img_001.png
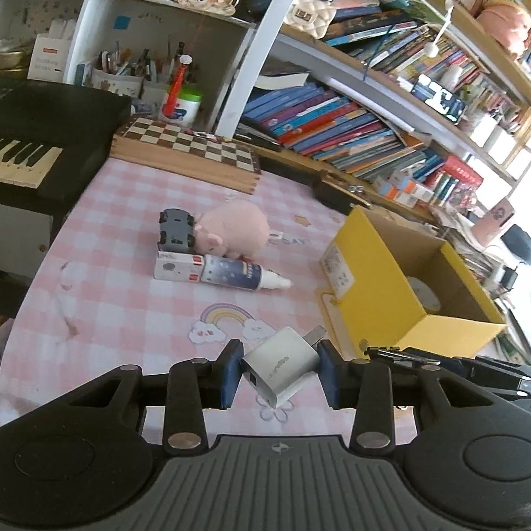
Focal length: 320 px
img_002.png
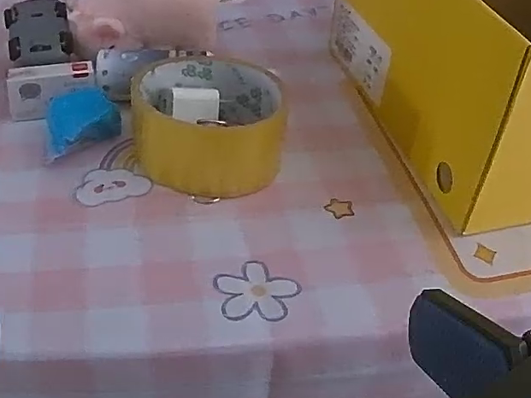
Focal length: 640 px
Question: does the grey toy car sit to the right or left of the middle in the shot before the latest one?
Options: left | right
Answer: left

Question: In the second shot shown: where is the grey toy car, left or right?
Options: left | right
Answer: left

